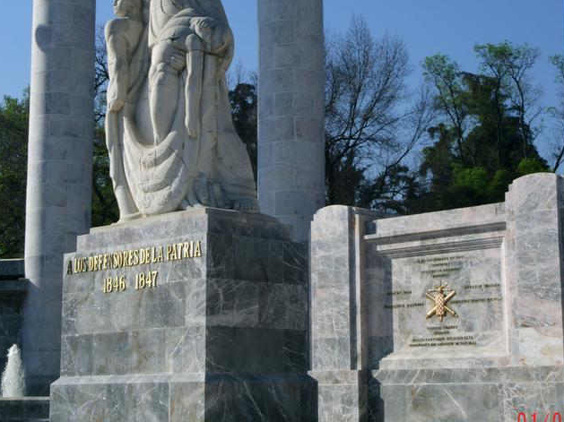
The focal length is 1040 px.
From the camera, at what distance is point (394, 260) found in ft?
58.5

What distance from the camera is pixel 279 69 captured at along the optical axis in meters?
24.3

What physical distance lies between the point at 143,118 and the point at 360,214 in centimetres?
560

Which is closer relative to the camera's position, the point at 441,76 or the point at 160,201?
the point at 160,201

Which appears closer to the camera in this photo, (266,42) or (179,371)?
(179,371)

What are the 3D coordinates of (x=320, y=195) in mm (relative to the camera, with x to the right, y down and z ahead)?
(913, -361, 24497)

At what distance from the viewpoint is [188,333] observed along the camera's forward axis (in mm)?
12473

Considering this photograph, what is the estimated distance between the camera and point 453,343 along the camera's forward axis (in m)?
16.8

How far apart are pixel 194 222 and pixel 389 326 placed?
6164 mm

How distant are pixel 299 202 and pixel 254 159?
2120 centimetres

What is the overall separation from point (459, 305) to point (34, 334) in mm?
11960

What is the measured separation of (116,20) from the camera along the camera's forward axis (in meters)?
14.2

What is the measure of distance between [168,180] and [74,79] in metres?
13.5

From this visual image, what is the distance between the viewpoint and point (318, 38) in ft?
80.8

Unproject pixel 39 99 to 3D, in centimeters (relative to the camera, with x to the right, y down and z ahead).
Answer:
(-599, -278, 2578)

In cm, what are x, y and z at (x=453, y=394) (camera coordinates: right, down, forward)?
(270, 290, 1629)

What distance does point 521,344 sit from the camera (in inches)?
609

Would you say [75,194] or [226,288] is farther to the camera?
[75,194]

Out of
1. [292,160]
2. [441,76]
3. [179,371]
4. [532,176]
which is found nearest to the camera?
[179,371]

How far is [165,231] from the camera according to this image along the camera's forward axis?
13.1 meters

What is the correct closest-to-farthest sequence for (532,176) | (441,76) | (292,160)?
(532,176)
(292,160)
(441,76)

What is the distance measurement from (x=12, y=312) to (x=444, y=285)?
1243 centimetres

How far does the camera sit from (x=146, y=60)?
14.2 meters
